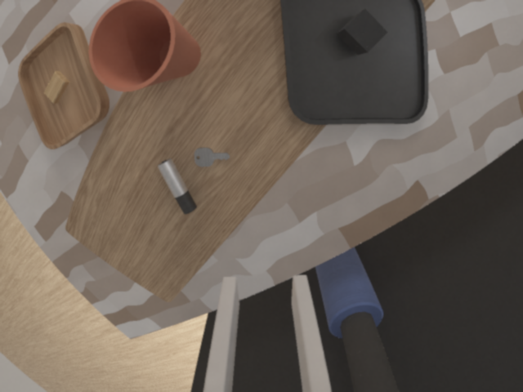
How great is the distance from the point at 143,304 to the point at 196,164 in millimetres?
267

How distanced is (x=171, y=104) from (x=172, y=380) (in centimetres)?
211.6

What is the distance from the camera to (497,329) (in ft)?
0.861

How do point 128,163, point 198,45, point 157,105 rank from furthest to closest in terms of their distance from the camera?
point 128,163
point 157,105
point 198,45

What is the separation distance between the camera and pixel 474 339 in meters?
0.280

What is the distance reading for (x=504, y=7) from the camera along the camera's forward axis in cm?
19.7

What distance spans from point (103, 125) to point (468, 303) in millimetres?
597

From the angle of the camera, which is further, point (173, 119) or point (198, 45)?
point (173, 119)

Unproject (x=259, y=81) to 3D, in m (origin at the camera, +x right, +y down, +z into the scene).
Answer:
(-0.002, -0.117, 0.264)

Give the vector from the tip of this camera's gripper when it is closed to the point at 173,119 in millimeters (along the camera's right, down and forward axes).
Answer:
(-98, -128, 161)

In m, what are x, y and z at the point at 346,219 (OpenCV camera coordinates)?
(0.106, 0.030, 0.326)

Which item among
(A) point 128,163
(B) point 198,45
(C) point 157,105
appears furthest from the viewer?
(A) point 128,163

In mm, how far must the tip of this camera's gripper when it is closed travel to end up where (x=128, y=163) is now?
258

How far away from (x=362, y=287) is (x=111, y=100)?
0.440m

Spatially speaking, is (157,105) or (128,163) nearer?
(157,105)

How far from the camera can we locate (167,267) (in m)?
0.362

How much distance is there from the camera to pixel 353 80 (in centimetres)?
25.7

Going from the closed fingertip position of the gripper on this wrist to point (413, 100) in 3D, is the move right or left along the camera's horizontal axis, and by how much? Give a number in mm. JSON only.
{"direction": "right", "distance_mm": 170}

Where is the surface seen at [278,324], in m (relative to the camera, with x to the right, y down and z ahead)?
(0.038, 0.289, 0.564)

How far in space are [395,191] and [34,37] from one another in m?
0.520

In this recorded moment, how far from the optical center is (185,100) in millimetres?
272

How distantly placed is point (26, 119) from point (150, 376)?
2.088 meters

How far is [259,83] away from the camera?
0.868 ft

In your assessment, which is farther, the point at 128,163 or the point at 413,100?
the point at 128,163

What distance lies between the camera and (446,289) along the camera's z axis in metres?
0.386

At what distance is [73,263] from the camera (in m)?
0.372
